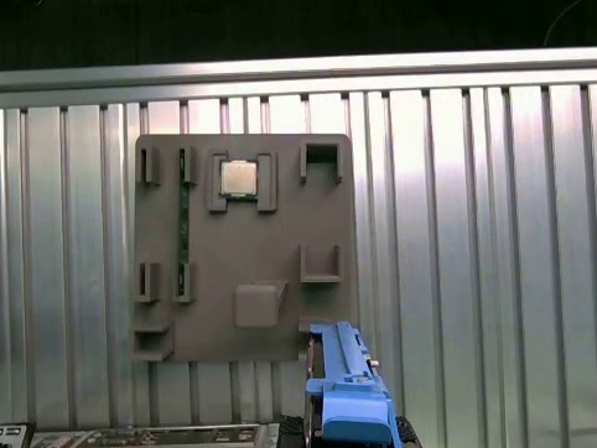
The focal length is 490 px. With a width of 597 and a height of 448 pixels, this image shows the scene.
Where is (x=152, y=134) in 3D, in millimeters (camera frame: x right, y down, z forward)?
(-139, -86, 476)

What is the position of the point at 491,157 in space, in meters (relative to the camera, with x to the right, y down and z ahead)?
(0.189, -0.065, 0.474)

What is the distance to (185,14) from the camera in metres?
1.33

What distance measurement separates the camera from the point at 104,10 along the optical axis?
1339mm

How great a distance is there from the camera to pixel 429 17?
51.62 inches

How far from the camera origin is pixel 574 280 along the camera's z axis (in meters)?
0.47

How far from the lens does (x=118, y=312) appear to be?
1.572ft

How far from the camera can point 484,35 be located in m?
1.31

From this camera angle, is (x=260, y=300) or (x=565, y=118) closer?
(x=260, y=300)

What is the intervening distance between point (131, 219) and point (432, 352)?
319mm

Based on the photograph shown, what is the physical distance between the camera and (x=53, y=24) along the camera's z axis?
4.401 feet

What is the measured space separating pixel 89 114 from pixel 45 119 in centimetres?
4.4

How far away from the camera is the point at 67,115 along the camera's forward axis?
49.0cm

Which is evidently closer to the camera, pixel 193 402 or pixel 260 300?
pixel 260 300

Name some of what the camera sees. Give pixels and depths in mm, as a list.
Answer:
- chip (240,178): 460 mm
- grey holder tray (245,249): 467 mm
- slatted metal table (517,238): 469 mm

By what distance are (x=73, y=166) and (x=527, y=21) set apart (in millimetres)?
1275

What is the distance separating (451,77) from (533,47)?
1014 mm
